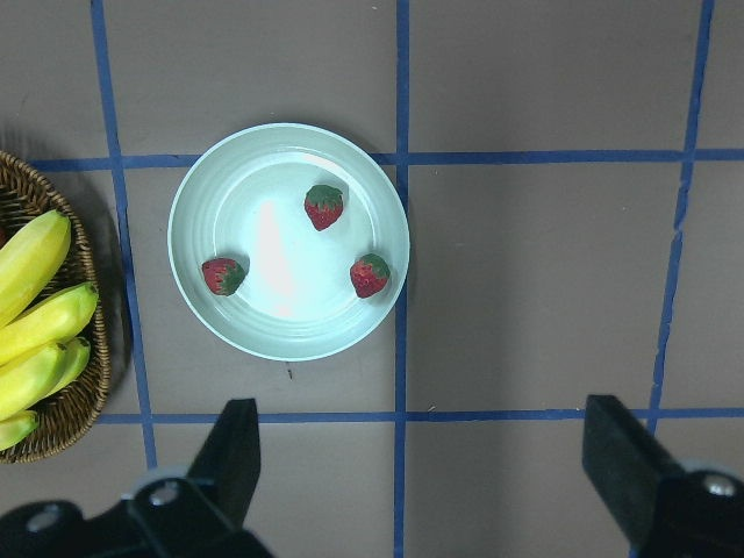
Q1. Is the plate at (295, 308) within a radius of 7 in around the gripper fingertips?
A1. no

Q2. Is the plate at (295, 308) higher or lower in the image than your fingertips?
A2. higher

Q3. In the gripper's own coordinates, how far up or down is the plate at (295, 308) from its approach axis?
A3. down 2.2 in

